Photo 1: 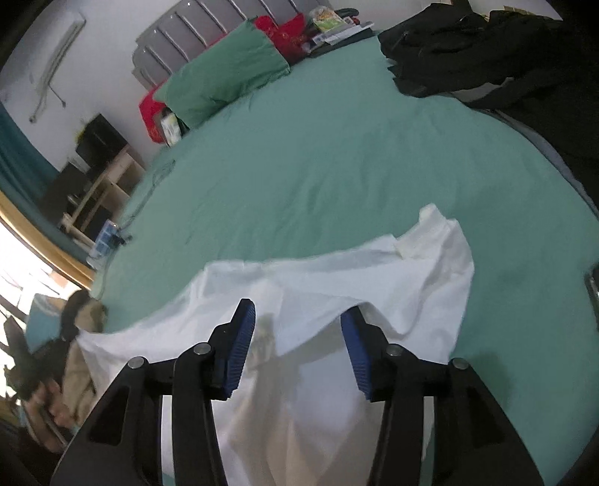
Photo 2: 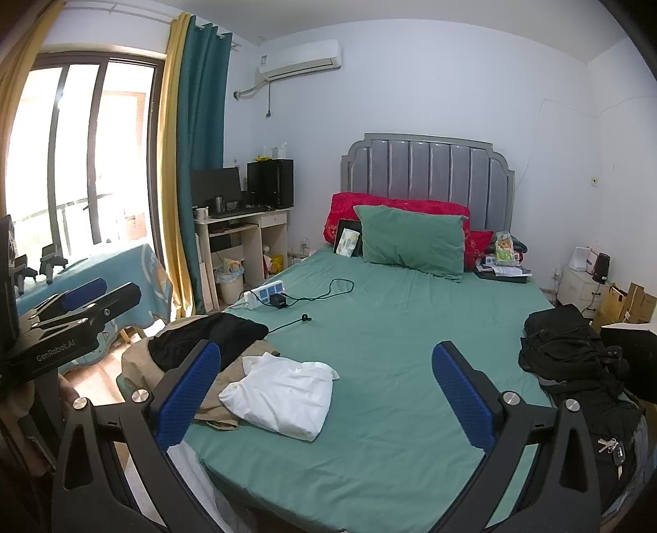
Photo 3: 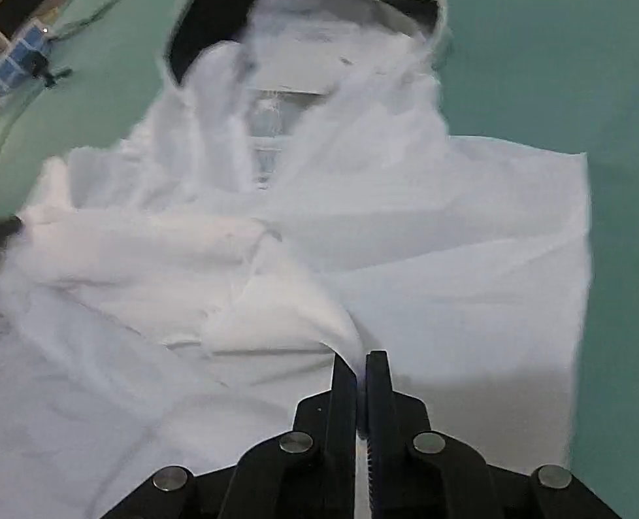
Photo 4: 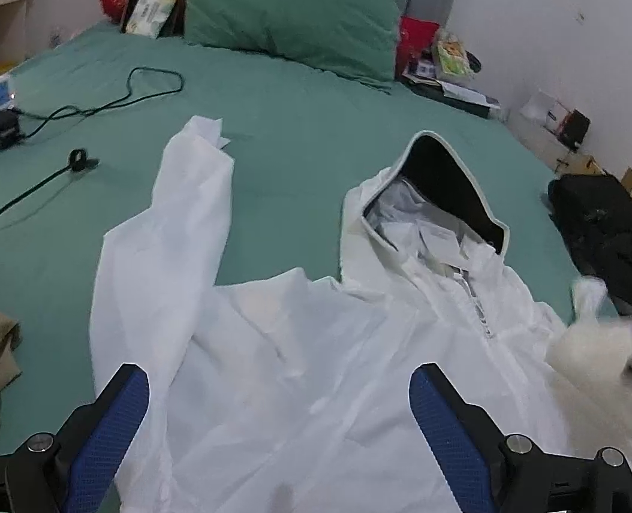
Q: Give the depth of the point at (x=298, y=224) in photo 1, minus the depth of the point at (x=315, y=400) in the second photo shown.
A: -26.6 cm
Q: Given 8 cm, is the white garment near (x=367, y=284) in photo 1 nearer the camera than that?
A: no
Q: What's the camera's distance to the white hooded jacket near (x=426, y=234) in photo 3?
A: around 16.2 cm
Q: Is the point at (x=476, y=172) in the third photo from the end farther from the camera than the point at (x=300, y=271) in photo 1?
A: yes
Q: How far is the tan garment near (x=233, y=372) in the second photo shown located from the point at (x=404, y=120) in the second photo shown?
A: around 205.9 cm
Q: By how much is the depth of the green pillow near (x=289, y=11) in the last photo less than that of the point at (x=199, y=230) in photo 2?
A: 75.2 cm
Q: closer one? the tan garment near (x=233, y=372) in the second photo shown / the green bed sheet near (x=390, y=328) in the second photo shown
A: the tan garment
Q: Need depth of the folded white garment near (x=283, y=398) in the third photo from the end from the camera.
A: around 48.7 cm
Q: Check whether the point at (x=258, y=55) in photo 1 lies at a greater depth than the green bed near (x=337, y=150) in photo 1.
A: yes
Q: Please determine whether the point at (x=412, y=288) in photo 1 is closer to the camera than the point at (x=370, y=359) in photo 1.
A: no
